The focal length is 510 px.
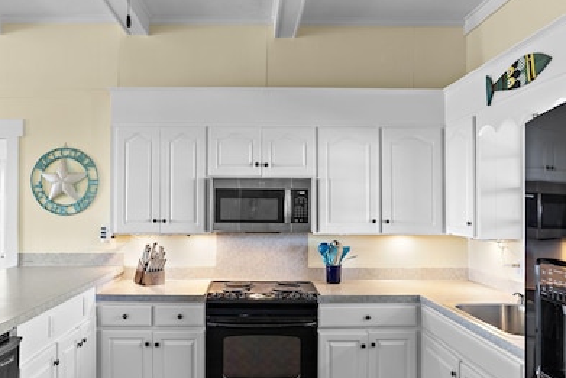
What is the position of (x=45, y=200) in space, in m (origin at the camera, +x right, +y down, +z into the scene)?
(-1.78, 0.09, 3.77)

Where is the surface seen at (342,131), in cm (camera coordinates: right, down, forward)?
(42, -41, 365)

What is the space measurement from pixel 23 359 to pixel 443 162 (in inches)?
113

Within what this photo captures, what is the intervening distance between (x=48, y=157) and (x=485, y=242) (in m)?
3.26

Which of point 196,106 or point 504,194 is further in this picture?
point 196,106

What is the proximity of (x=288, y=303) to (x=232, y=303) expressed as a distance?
0.36 meters

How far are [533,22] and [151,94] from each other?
245cm

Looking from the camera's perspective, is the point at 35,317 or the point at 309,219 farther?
the point at 309,219

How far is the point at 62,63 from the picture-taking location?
12.6ft

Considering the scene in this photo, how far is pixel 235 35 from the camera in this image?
391cm

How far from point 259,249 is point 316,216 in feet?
1.84

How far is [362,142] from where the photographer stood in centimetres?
366

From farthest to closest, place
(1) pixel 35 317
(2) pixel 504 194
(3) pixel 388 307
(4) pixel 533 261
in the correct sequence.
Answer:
(3) pixel 388 307 > (2) pixel 504 194 > (1) pixel 35 317 > (4) pixel 533 261

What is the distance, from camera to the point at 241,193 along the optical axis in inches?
138

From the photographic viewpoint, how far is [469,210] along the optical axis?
324cm

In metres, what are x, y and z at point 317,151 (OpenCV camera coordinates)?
(0.24, -0.26, 3.63)

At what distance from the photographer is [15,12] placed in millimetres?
3693

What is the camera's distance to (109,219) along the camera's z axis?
148 inches

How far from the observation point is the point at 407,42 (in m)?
3.97

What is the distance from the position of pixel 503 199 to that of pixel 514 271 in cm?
70

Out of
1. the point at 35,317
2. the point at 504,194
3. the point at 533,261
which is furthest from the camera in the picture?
the point at 504,194

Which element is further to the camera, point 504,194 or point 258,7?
point 258,7

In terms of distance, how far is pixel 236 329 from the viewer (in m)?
3.19
